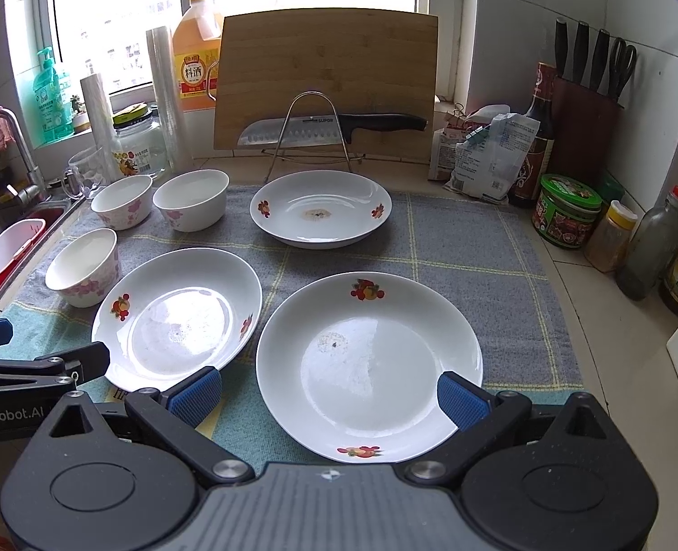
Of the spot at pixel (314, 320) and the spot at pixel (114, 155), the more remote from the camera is the spot at pixel (114, 155).
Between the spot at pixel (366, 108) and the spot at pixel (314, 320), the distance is 0.318 m.
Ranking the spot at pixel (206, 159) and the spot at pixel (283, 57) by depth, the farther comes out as the spot at pixel (206, 159).
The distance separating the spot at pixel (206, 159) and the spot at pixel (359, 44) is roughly 0.343 m.
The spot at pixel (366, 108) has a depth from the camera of 0.433 m.
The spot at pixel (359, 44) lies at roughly 0.396 m from the camera.
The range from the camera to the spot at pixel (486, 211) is 0.435 m.
